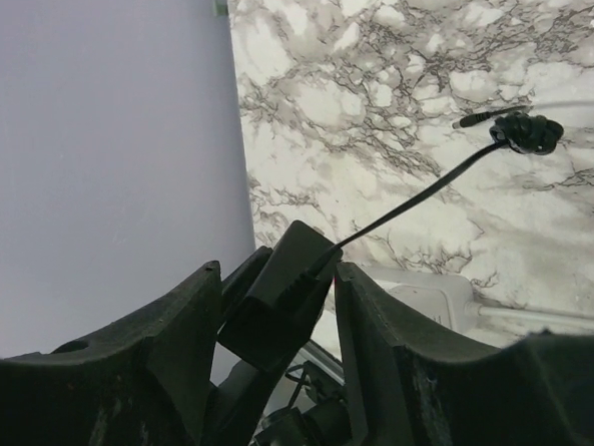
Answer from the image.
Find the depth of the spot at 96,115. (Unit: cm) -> approximately 55.0 centimeters
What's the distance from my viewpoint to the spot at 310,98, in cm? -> approximately 46.1 centimeters
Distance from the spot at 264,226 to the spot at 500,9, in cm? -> approximately 44.4 centimeters
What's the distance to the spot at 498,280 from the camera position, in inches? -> approximately 12.8 inches
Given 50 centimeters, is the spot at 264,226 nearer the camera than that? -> no
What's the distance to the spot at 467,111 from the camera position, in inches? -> approximately 12.1 inches
